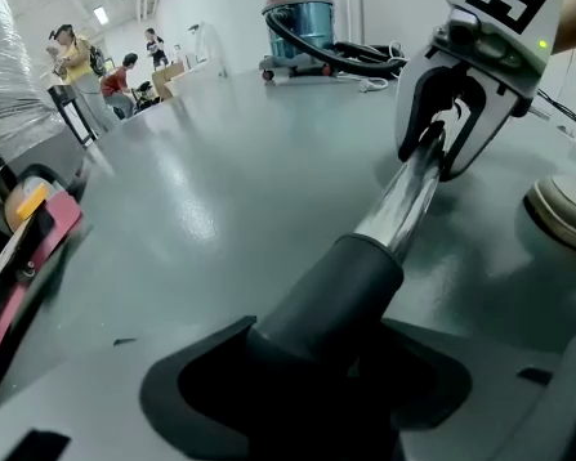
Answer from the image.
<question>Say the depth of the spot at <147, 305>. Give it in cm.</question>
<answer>15.5 cm</answer>
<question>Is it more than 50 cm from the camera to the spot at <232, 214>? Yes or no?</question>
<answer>no</answer>
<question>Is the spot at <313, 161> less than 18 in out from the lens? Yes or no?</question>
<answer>yes</answer>
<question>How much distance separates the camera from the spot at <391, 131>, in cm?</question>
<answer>27.3 cm</answer>
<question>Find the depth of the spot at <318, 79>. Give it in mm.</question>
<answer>649 mm</answer>
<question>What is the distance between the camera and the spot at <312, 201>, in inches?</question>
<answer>7.8 in</answer>
